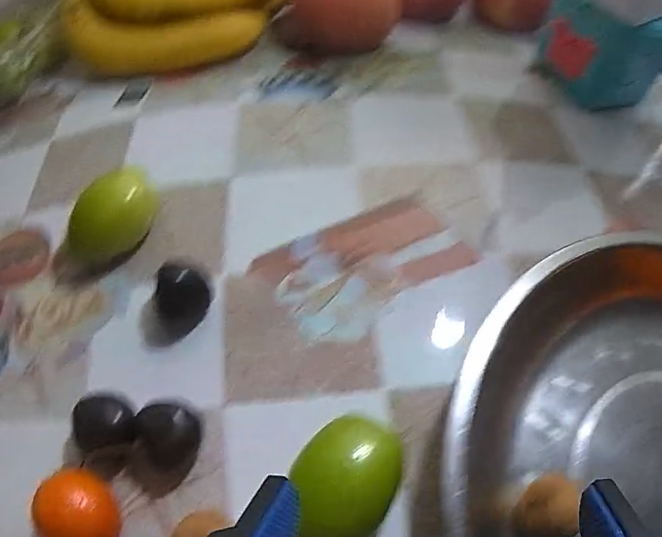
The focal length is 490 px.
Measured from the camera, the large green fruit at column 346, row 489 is 14.0 cm away.
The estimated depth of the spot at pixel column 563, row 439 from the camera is 17.5 cm.
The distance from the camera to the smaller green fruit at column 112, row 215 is 20.9 cm.
